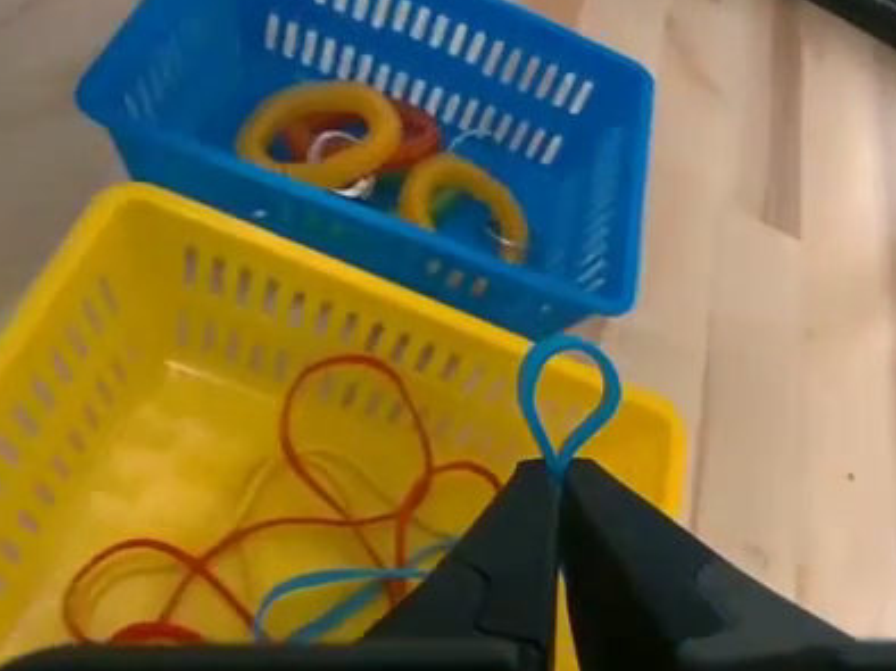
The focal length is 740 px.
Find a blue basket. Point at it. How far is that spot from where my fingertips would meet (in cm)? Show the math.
Where the fingertips would meet: pixel (564, 490), depth ≈ 11.0 cm
Blue basket: pixel (260, 17), depth ≈ 25.9 cm
Forward = object depth - fingertip depth = 25.9 - 11.0 = 14.9 cm
Right of the fingertips ≈ -9.3 cm
Down from the fingertips ≈ -14.1 cm
Total distance = √(forward² + right² + down²) = √(14.9² + (-9.3)² + (-14.1)²) = 22.5 cm
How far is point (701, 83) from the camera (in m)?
0.38
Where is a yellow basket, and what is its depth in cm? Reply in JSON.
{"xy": [98, 442], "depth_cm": 18.6}
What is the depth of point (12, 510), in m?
0.16
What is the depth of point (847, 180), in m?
0.38
